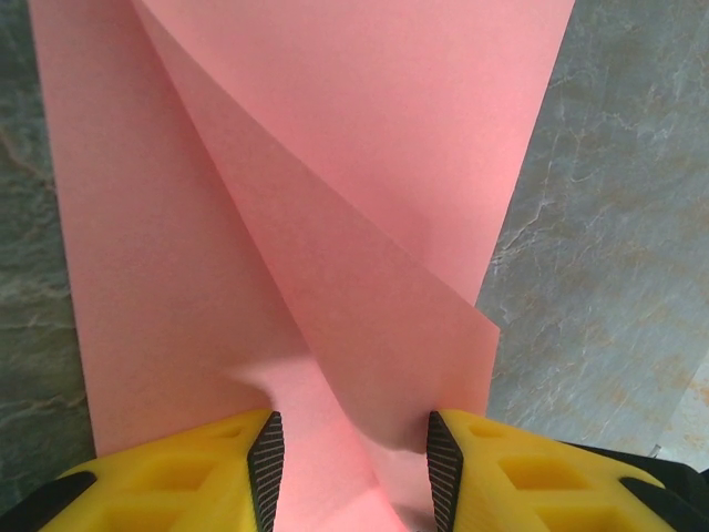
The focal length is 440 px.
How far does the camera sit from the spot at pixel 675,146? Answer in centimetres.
Estimated at 18.4 centimetres.

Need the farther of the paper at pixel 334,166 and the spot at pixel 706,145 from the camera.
The spot at pixel 706,145, I'd say.

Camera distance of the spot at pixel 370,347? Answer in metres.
I'd say 0.094 metres.

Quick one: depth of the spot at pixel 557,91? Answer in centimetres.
About 11.3 centimetres.

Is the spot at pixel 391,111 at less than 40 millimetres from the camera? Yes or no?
No.

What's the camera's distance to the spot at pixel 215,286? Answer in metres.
That's 0.072 metres.

